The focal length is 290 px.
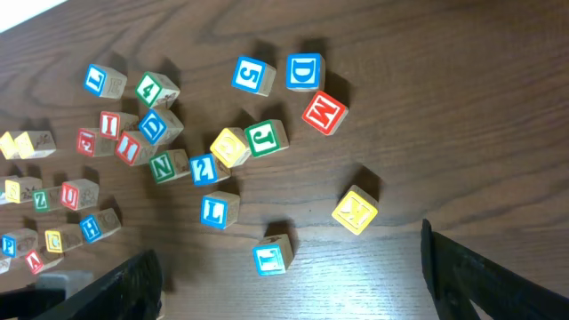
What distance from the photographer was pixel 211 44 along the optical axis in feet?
1.05

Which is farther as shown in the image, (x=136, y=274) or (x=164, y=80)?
(x=164, y=80)

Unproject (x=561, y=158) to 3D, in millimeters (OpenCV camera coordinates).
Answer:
(226, 0, 231)

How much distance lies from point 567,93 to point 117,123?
0.43 meters

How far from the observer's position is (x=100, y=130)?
1.132 feet

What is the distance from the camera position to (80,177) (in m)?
0.40

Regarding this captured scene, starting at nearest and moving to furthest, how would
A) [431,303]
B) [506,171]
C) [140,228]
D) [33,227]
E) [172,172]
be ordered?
[506,171] → [431,303] → [172,172] → [140,228] → [33,227]

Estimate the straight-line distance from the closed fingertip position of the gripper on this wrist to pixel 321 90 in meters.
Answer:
0.21

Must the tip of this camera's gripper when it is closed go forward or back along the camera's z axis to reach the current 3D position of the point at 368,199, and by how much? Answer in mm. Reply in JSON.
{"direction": "forward", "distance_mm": 168}

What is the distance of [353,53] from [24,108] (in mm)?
480

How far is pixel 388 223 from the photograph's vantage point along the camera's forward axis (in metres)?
0.28

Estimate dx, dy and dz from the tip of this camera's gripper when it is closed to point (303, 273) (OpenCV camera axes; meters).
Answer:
(0.024, 0.089, 0.217)

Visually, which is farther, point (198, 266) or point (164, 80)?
point (198, 266)

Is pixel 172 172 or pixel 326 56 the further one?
pixel 172 172

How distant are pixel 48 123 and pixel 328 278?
0.44 m

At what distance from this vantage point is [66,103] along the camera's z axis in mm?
400

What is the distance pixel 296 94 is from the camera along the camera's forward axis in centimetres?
29.5

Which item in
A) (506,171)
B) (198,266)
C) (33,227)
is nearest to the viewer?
(506,171)

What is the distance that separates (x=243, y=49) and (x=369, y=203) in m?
0.20

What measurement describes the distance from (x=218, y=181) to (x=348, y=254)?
163 millimetres

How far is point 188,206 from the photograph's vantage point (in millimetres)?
350

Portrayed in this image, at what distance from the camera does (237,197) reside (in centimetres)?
32.3

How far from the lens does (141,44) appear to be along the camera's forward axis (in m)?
0.35

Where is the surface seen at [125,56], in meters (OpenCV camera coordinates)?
(-0.195, -0.128, 0.359)

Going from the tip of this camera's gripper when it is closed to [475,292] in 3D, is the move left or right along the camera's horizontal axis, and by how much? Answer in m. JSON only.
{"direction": "right", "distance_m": 0.047}

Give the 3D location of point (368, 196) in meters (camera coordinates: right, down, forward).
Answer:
(0.081, 0.036, 0.269)

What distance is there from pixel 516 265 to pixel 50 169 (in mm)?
579
